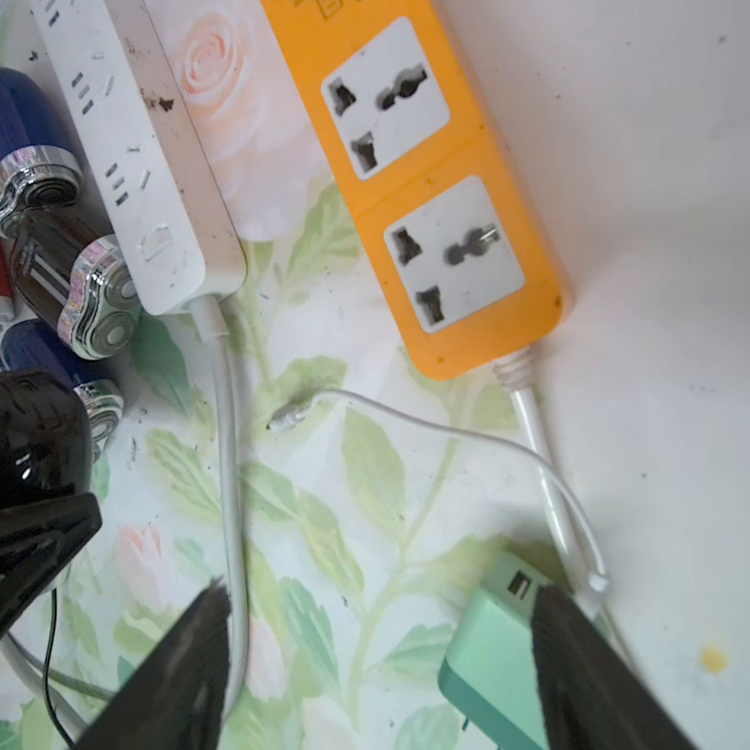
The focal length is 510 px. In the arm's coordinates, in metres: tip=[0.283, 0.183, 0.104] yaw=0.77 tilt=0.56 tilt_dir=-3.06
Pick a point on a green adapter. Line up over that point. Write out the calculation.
Green adapter: pixel (486, 676)
Going straight down, the gripper lands at: (498, 442)
Error right in the image ~ 0.004 m
Error up in the image ~ -0.064 m
Image right, in the arm's axes = (cos(yaw), sin(yaw)) = (cos(0.77), sin(0.77)) = (0.718, 0.696)
Image up, in the arm's axes = (-sin(yaw), cos(yaw)) = (-0.696, 0.718)
Move = error right * image right + error up * image up = 0.004 * (0.718, 0.696) + (-0.064) * (-0.696, 0.718) = (0.047, -0.043) m
New position = tip + move = (0.283, 0.183) + (0.047, -0.043) = (0.330, 0.140) m
Length of the move = sqrt(0.047**2 + (-0.043)**2) = 0.064 m
Lined up already (within 0.02 m)? 0.064 >= 0.02, so no
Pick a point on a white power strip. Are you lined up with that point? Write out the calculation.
White power strip: pixel (150, 171)
Going straight down, the gripper lands at: (498, 442)
Error right in the image ~ -0.139 m
Error up in the image ~ 0.092 m
Image right, in the arm's axes = (cos(yaw), sin(yaw)) = (cos(0.77), sin(0.77)) = (0.718, 0.696)
Image up, in the arm's axes = (-sin(yaw), cos(yaw)) = (-0.696, 0.718)
Move = error right * image right + error up * image up = -0.139 * (0.718, 0.696) + 0.092 * (-0.696, 0.718) = (-0.164, -0.031) m
New position = tip + move = (0.283, 0.183) + (-0.164, -0.031) = (0.119, 0.152) m
Length of the move = sqrt((-0.164)**2 + (-0.031)**2) = 0.167 m
Lined up (within 0.02 m)? 0.167 >= 0.02, so no
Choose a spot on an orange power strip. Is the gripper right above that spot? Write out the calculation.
Orange power strip: pixel (450, 231)
Going straight down, the gripper lands at: (498, 442)
Error right in the image ~ -0.011 m
Error up in the image ~ 0.068 m
Image right, in the arm's axes = (cos(yaw), sin(yaw)) = (cos(0.77), sin(0.77)) = (0.718, 0.696)
Image up, in the arm's axes = (-sin(yaw), cos(yaw)) = (-0.696, 0.718)
Move = error right * image right + error up * image up = -0.011 * (0.718, 0.696) + 0.068 * (-0.696, 0.718) = (-0.055, 0.041) m
New position = tip + move = (0.283, 0.183) + (-0.055, 0.041) = (0.228, 0.224) m
Length of the move = sqrt((-0.055)**2 + 0.041**2) = 0.069 m
Lined up (within 0.02 m)? 0.069 >= 0.02, so no
